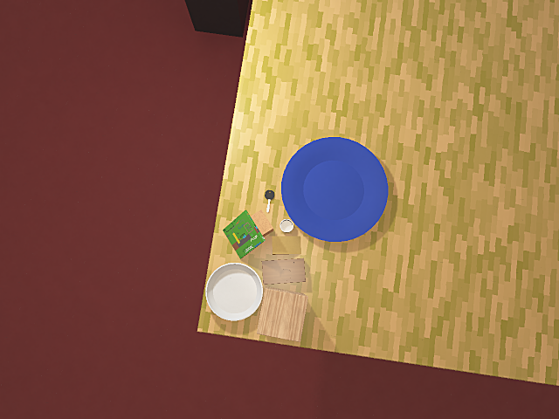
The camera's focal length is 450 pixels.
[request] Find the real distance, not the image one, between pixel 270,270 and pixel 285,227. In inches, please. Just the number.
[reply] 4.5
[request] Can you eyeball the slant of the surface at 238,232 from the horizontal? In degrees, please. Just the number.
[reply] 46
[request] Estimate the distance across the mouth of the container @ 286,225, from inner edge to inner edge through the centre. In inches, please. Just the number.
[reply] 1.2
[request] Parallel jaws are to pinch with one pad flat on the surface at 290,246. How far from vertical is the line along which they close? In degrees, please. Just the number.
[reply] 20
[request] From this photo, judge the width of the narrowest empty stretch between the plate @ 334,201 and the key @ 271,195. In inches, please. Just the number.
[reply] 1.0
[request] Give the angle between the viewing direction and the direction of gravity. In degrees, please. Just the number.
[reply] 9
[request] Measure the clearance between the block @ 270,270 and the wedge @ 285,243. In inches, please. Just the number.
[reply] 0.5
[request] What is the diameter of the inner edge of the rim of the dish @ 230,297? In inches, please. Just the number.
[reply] 5.2
